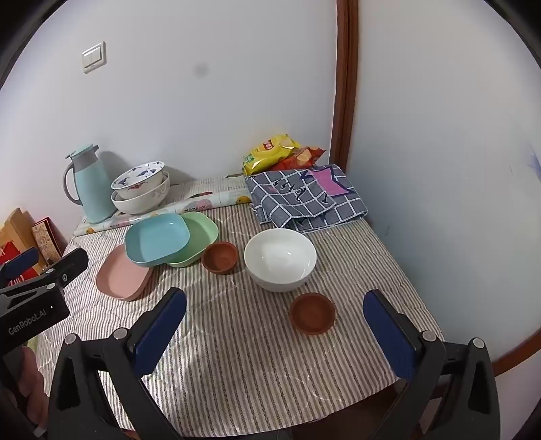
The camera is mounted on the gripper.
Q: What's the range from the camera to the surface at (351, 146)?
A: 678 mm from the camera.
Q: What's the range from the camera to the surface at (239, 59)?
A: 458 mm from the camera.
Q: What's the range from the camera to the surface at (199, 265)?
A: 401 mm from the camera.
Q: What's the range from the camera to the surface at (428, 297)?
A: 430 mm from the camera.
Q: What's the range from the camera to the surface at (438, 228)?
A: 383 mm from the camera.
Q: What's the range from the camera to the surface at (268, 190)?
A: 486 mm from the camera.
